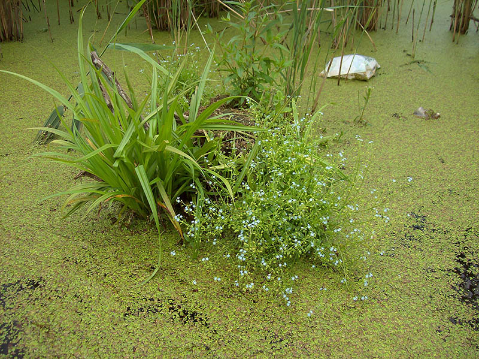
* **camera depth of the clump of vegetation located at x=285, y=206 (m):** 1.43
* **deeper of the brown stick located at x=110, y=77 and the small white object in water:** small white object in water
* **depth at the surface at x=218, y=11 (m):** 2.58
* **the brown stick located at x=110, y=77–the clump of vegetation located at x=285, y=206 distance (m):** 0.52
